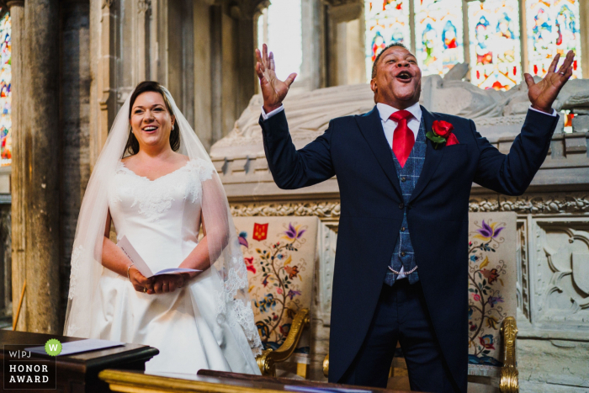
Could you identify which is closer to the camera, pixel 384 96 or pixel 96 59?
pixel 384 96

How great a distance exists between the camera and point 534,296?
8.11 ft

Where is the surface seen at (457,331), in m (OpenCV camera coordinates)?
(0.48, 0.40, 1.44)

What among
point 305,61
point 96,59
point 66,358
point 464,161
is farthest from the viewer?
point 305,61

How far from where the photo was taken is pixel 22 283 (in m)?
4.27

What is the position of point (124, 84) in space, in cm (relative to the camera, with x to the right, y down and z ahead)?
(-144, -94, 415)

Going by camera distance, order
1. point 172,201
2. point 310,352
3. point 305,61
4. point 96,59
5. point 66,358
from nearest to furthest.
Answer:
1. point 66,358
2. point 172,201
3. point 310,352
4. point 96,59
5. point 305,61

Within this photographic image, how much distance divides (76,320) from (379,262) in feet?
4.29

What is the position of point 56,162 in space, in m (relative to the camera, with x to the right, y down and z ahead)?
(-2.03, -0.29, 4.20)

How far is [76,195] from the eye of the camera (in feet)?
13.9

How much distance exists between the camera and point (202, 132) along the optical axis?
5391mm

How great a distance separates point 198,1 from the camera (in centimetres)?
537

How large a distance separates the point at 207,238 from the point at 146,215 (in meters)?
0.26

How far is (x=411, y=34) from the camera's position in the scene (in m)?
6.64

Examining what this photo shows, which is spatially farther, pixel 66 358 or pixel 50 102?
pixel 50 102

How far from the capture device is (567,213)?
2.46 m

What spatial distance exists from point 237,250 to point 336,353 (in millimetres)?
792

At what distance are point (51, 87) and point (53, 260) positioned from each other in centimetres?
148

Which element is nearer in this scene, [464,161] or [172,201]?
[464,161]

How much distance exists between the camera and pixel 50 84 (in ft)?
13.8

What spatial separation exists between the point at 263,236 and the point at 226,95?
347cm

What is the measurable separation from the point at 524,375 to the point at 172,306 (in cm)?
170

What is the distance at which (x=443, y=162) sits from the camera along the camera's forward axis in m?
1.50
